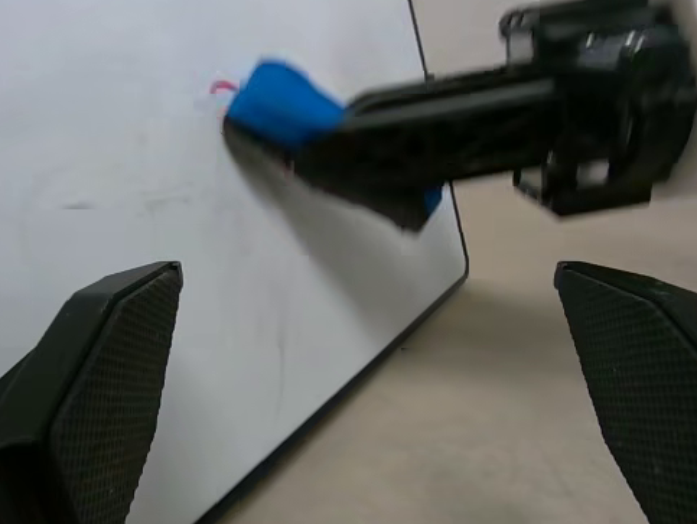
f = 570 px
depth of point (116,188) ... 5.2 in.
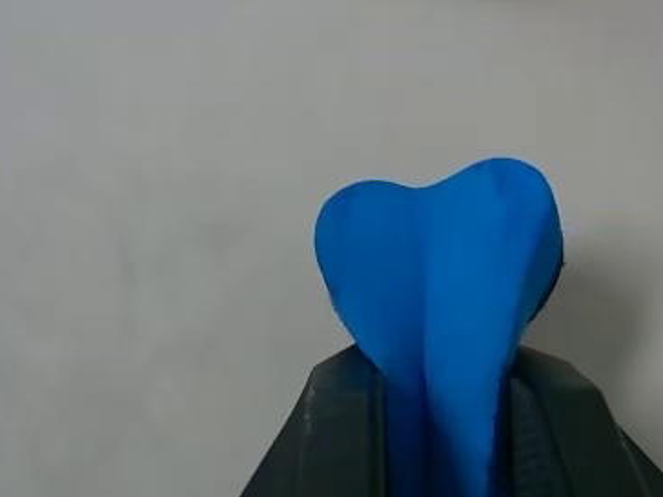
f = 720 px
depth of point (144,476) ... 4.5 in.
